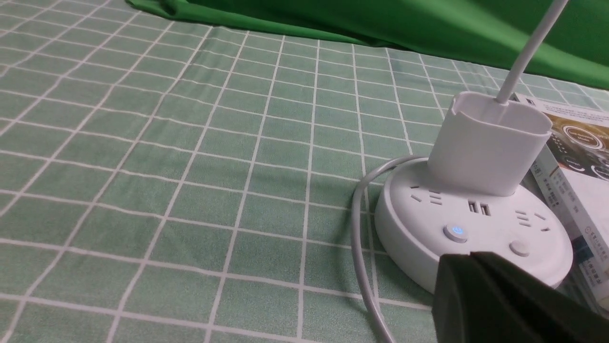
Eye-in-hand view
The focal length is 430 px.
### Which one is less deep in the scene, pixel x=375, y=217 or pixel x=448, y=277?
Pixel x=448, y=277

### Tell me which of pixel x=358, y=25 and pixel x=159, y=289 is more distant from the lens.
Pixel x=358, y=25

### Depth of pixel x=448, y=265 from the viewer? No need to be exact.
107 mm

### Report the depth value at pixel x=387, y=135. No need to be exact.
431 mm

